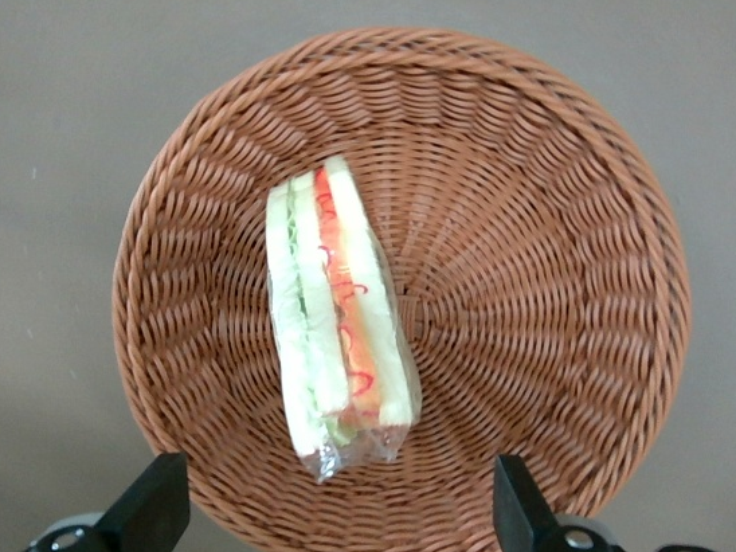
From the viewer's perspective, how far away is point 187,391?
29.8 centimetres

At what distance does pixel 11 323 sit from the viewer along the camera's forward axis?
0.332 m

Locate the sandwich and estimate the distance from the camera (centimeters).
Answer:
[337, 318], 21.5 centimeters

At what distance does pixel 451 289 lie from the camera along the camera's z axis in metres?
0.306

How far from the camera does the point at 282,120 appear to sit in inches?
10.86

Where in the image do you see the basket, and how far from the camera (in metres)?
(555, 302), 0.299 metres

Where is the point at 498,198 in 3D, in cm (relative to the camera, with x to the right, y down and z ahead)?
(7.5, -4.4, 29.6)

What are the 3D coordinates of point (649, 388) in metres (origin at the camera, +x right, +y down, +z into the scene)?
(0.144, 0.058, 0.259)

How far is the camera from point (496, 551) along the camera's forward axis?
10.91 inches

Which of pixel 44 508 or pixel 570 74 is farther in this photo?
pixel 44 508

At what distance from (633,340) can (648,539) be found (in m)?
0.158

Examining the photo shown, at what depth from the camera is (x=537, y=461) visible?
29.6 centimetres

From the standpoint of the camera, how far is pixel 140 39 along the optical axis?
0.303 m

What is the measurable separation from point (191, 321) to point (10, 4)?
0.204 m

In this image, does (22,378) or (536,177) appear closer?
(536,177)

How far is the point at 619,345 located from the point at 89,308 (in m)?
0.315

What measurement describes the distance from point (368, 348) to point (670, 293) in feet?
0.527

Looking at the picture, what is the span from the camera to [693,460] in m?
0.320

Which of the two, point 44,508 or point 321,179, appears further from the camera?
point 44,508
